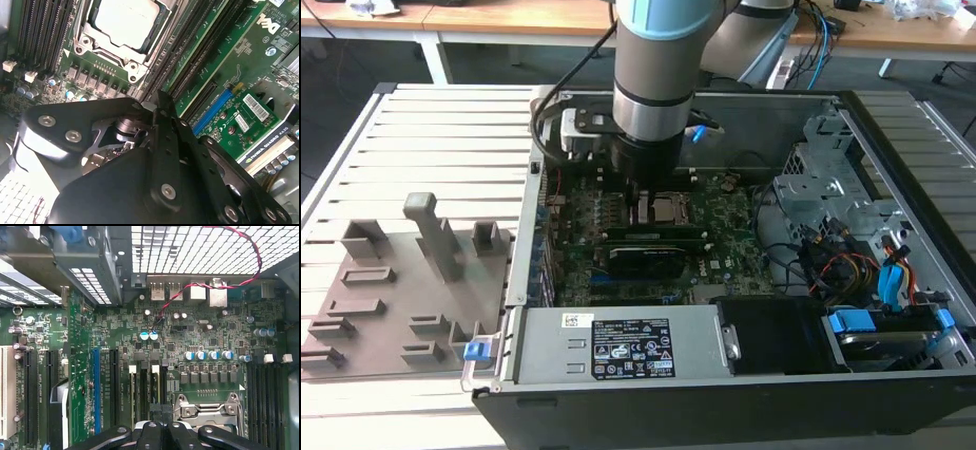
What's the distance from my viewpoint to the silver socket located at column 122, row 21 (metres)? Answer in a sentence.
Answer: In this image, the depth of the silver socket located at column 122, row 21 is roughly 0.149 metres.
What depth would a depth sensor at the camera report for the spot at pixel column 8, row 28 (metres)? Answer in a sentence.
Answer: In this image, the depth of the spot at pixel column 8, row 28 is roughly 0.166 metres.
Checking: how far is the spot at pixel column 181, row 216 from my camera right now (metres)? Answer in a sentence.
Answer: Along the camera's viewing axis, the spot at pixel column 181, row 216 is 0.063 metres out.
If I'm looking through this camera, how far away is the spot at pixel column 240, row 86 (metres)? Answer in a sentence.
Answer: The spot at pixel column 240, row 86 is at a depth of 0.166 metres.
